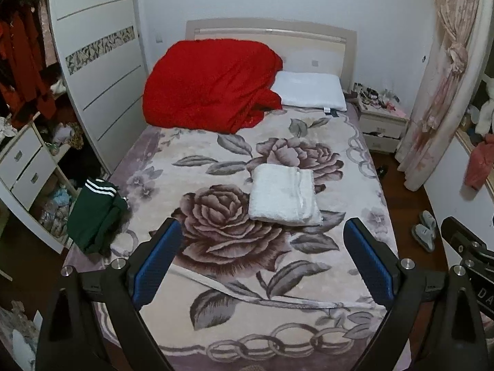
Which of the red garment at (211, 84) or the fluffy white garment at (283, 193) would a compact lightbox less easily hold for photographing?

the red garment

Suppose the red garment at (211, 84) gets the label 'smaller item' and the fluffy white garment at (283, 193) gets 'larger item'. Is that labeling mistaken?

yes

